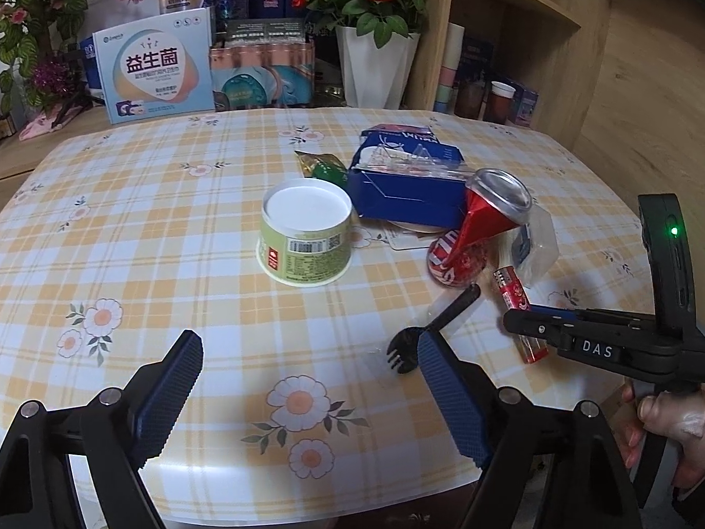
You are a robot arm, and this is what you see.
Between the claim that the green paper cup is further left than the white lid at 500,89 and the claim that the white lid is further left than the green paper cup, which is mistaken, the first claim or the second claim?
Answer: The second claim
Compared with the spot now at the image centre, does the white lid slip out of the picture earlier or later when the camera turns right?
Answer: Later
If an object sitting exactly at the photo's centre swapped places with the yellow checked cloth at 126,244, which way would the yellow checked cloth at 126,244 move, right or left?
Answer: Right
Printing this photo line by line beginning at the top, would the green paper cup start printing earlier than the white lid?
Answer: No
